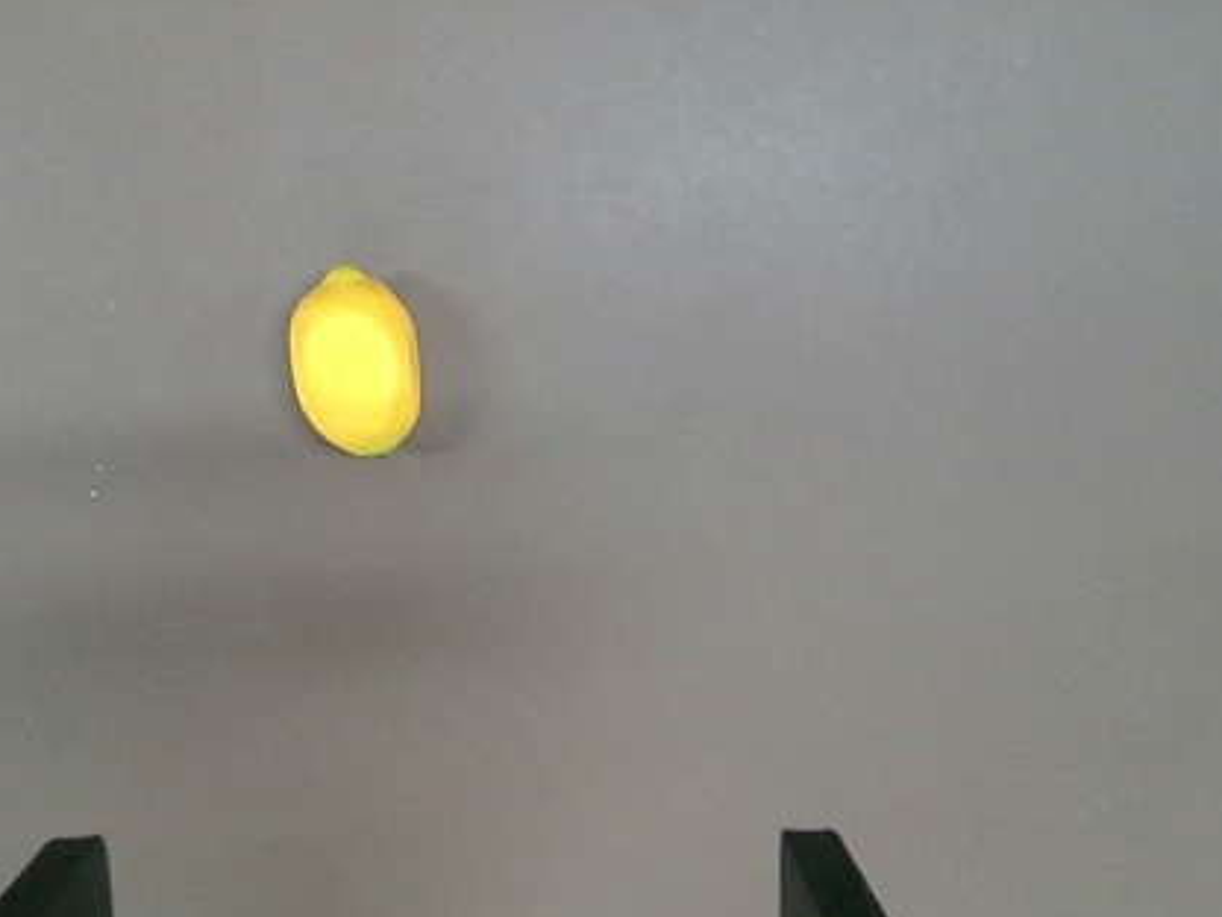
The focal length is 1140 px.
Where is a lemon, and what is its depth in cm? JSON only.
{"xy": [353, 333], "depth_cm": 52.3}
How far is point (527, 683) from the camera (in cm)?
60.5
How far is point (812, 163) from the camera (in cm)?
56.0
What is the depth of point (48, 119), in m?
0.562
